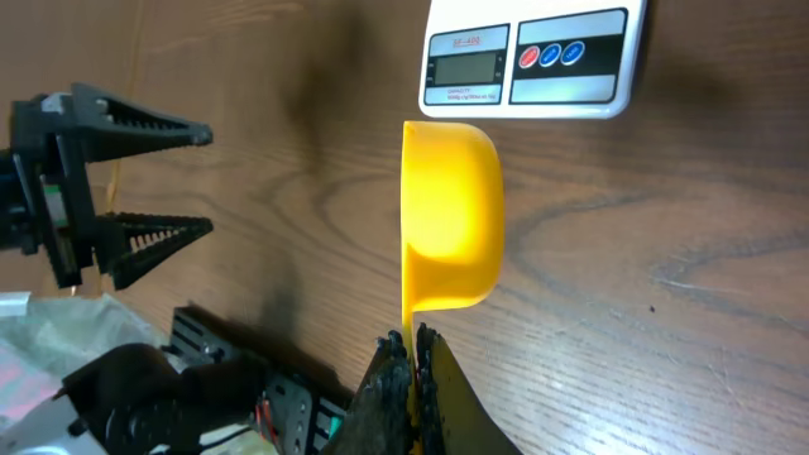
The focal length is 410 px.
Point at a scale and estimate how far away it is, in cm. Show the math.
Pixel: (529, 58)
Edges: (422, 59), (638, 59)
Span in the image = 638 - 422 = 216 px
Physical span: about 15.2 cm
Depth = focal length * physical span / span in the image = 410 * 15.2 / 216 = 28.9 cm
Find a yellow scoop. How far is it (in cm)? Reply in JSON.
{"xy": [450, 164], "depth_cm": 10.1}
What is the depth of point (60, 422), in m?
0.294
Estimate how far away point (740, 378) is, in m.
0.206
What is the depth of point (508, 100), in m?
0.281
